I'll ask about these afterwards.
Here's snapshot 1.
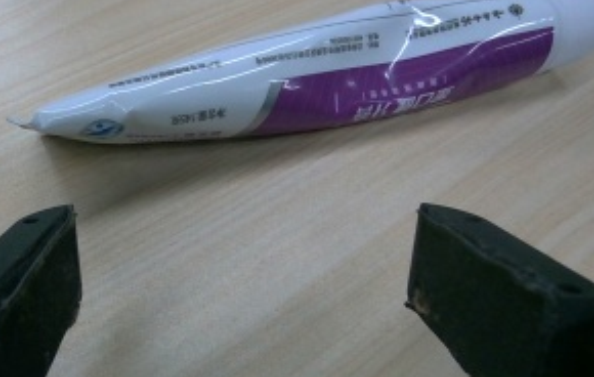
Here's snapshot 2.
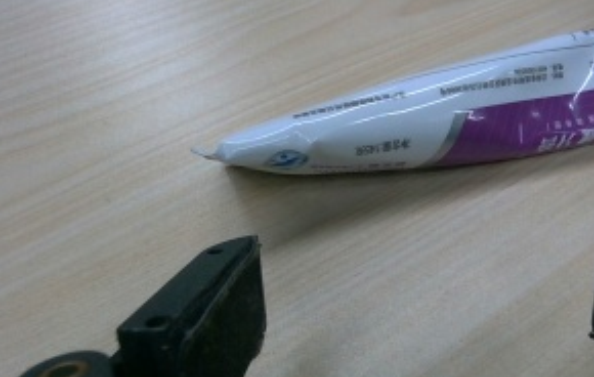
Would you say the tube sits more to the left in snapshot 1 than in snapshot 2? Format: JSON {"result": "yes"}
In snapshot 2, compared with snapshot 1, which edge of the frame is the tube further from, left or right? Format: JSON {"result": "left"}
